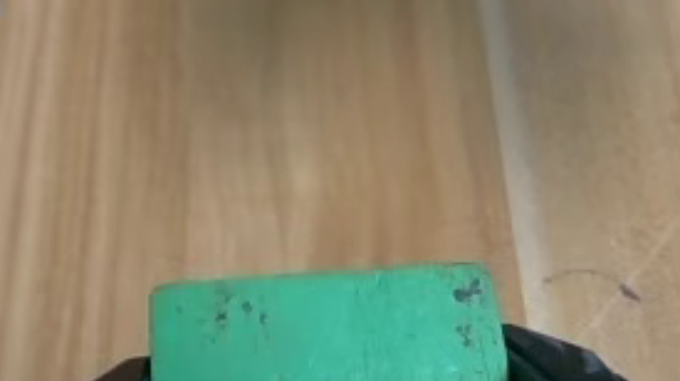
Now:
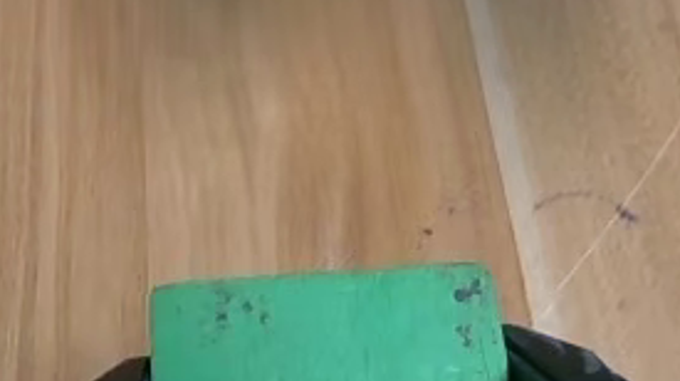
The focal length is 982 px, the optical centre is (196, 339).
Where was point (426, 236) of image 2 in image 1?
hidden
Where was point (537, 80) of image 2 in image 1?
[555, 162]
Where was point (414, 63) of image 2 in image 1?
[441, 138]
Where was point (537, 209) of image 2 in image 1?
[547, 283]
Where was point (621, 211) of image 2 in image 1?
[625, 290]
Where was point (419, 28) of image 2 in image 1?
[448, 106]
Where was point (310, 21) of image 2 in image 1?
[348, 93]
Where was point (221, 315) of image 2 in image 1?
moved
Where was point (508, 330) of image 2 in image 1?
on the gripper
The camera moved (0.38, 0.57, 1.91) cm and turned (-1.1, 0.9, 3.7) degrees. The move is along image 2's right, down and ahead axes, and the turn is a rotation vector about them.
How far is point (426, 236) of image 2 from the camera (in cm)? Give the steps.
Same point in image 1: hidden, so can't triangulate
Estimated depth ≈ 21.7 cm
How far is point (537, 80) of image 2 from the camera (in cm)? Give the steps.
Same point in image 1: (555, 162)
Lens distortion: small
With the camera's turn undone = (555, 162) rotated by (1.1, -0.9, -3.7) degrees = (526, 121)
Shift in y = 121 − 80 = 41 px
Pixels from centre = 121 − 339 = -218 px
Depth = (focal length × move down − pixels from centre × move ahead) ÷ shift = (982 × 0.57 − (-218) × 1.91) ÷ 41 = (559.74 − (-416.38)) ÷ 41 = 976.12 ÷ 41 = 23.8 cm
